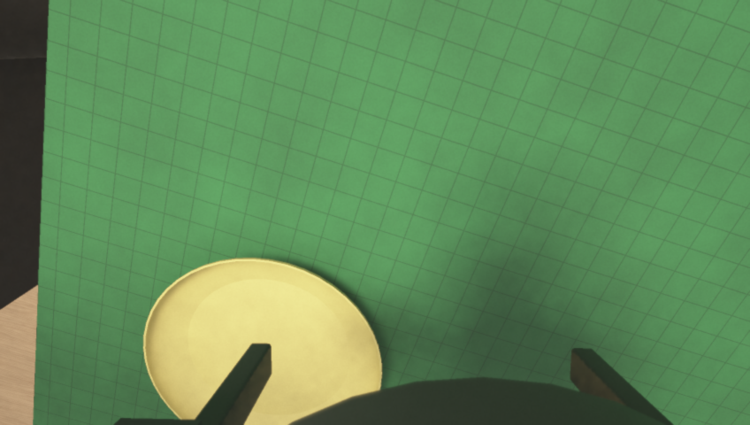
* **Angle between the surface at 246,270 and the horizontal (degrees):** 23 deg
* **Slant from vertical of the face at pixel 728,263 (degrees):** 90 deg
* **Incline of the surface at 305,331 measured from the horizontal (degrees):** 0 deg
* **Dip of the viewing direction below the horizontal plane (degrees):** 69 deg
